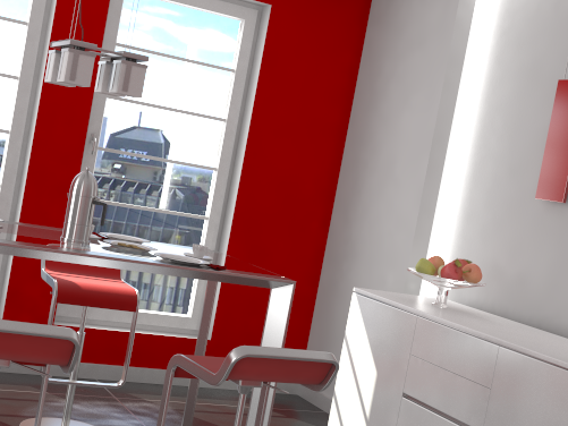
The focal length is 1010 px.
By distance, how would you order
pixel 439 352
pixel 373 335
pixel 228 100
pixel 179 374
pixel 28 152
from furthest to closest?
pixel 228 100 > pixel 28 152 > pixel 373 335 > pixel 439 352 > pixel 179 374

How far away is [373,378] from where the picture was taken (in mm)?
4979

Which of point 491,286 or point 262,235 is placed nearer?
point 491,286

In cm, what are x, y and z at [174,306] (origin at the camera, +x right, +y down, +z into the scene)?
(-69, 58, 624)

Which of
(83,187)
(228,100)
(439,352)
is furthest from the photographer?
(228,100)

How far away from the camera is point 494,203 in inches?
214

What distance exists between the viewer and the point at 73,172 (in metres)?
5.73

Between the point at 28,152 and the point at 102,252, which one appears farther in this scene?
the point at 28,152

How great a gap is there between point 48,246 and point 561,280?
8.58ft

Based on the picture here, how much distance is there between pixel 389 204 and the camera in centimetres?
595

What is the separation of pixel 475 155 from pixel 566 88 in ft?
2.55

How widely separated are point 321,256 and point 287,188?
1.70ft

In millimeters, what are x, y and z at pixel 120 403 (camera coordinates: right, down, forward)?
(-894, 1045, 5463)

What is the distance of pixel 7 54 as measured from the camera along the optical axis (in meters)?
5.62

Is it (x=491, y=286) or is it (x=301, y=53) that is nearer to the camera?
(x=491, y=286)

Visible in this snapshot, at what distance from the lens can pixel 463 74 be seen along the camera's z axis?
5.85m

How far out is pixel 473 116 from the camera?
5712 millimetres

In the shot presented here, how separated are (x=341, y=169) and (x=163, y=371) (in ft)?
5.62

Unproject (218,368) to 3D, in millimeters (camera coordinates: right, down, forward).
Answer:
(-211, 499, 3205)

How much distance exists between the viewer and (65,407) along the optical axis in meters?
4.70

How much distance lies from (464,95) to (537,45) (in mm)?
612

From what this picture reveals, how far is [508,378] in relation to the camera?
4.12 meters

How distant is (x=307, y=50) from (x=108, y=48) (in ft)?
4.14
